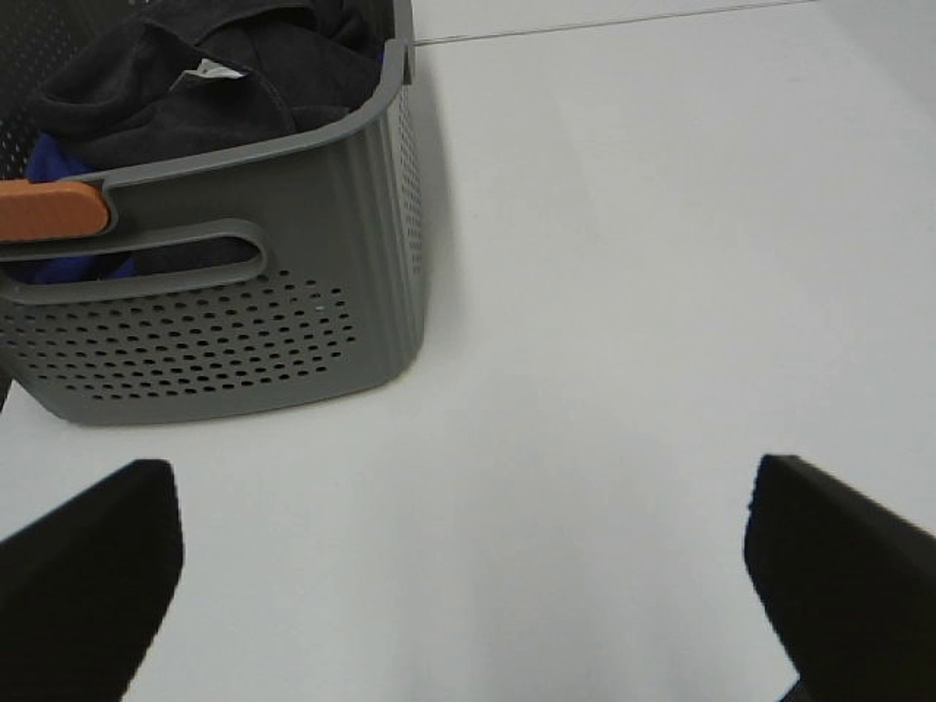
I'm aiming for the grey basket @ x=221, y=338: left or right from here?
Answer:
To grasp the grey basket @ x=221, y=338, the jaws have to slide left.
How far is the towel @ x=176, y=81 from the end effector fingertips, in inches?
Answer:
Right now, the towel @ x=176, y=81 is 15.6 inches from the gripper tips.
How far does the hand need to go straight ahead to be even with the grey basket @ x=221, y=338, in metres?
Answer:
The forward distance from the fingertips along the gripper's axis to the grey basket @ x=221, y=338 is 0.243 metres.
